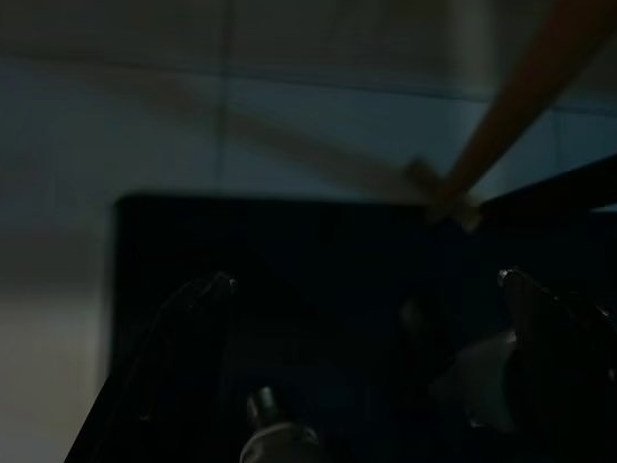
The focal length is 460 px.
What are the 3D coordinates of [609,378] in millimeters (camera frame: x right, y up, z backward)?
(49, -24, -71)

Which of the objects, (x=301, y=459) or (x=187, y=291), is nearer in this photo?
(x=187, y=291)

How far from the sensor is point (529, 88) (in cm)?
35.9

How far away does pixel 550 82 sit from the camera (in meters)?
0.343

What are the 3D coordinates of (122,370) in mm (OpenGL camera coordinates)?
(-30, -23, -75)

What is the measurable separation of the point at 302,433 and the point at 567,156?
0.657m

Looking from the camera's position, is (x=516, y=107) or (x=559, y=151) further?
(x=559, y=151)

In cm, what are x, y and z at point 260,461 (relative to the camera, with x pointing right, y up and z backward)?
(-3.2, -15.5, -30.6)

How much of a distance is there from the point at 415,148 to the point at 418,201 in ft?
0.289

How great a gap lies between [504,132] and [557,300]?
14.86 inches

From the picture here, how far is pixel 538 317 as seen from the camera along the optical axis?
0.092m

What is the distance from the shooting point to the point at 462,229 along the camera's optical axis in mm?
678

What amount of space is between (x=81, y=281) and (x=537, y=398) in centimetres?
61.1

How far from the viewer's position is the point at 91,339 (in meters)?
0.587

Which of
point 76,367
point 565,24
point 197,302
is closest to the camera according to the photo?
point 197,302

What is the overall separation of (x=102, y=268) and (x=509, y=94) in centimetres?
52.6

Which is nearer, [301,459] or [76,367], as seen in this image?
[301,459]

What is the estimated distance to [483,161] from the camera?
47.4 centimetres

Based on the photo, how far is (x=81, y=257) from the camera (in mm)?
600

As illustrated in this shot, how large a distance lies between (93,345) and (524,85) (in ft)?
1.885

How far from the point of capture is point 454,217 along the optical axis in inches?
26.74

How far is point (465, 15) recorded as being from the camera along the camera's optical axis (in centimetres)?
77.7

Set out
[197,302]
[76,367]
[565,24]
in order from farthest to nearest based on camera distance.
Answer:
[76,367]
[565,24]
[197,302]
